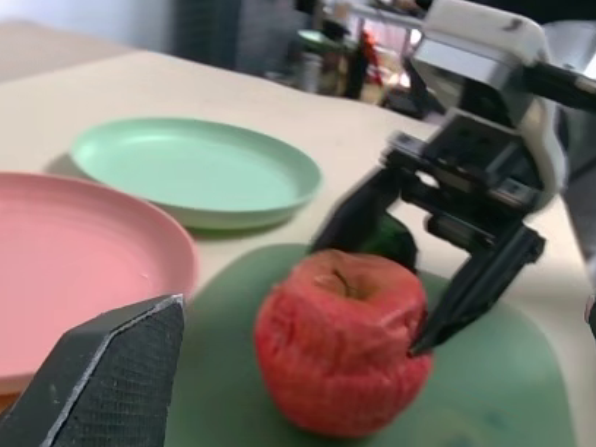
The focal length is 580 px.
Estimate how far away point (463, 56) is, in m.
0.214
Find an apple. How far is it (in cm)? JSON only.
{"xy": [339, 322], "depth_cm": 22.0}
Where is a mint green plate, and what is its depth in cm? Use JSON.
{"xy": [222, 176], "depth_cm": 47.5}
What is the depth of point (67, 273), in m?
0.311
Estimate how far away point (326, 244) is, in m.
0.274
